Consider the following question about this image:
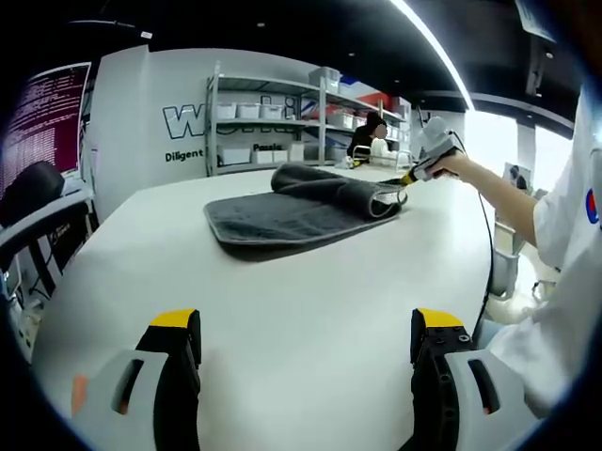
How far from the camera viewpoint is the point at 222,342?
123 millimetres

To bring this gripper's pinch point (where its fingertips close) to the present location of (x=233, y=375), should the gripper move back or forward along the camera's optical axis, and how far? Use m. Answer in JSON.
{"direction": "back", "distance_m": 0.026}

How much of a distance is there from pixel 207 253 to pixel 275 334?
16.4 centimetres

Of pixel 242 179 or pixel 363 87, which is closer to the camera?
pixel 242 179

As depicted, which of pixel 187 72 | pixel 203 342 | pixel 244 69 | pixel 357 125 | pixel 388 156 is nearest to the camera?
pixel 203 342

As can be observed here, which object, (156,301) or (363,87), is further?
(363,87)

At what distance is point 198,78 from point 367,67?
313.2cm

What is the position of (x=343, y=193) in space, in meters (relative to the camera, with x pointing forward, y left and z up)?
(0.415, -0.084, 0.069)

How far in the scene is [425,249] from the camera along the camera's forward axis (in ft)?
0.850

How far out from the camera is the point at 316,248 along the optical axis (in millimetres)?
270

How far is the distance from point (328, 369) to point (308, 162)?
2.885m

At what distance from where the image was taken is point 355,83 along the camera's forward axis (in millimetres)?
3530

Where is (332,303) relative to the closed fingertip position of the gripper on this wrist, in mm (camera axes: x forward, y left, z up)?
(47, -28, -21)

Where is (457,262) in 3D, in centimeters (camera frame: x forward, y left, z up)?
(21.8, -21.9, -5.3)

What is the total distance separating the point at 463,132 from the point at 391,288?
6.604 meters

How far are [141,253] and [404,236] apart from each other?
16.93 inches

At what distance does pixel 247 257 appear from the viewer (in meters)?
0.244

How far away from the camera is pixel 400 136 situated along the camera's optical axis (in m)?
4.098

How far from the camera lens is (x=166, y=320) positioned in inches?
2.94

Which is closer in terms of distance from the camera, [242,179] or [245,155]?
[242,179]

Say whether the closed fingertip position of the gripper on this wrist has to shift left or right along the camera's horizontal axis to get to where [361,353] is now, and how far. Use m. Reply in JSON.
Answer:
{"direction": "right", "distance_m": 0.044}

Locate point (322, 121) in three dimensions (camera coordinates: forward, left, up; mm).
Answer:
(2538, -253, 1462)

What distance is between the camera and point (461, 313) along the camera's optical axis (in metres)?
0.135

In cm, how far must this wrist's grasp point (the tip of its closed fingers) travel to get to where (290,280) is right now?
8.1

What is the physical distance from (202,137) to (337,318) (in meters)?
2.810

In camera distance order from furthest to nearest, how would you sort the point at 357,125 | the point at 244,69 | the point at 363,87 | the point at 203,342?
the point at 363,87
the point at 357,125
the point at 244,69
the point at 203,342

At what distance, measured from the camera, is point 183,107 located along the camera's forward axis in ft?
6.318
